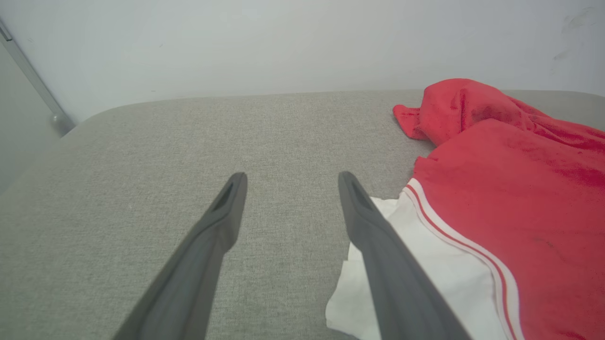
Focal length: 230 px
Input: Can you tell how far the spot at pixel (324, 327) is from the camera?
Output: It's 15.4 centimeters away.
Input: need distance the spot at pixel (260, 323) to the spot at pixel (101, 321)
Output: approx 11.3 centimeters
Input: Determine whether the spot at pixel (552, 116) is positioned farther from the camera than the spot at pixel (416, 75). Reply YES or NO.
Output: NO
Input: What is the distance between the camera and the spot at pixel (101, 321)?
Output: It's roughly 15.4 centimeters from the lens.
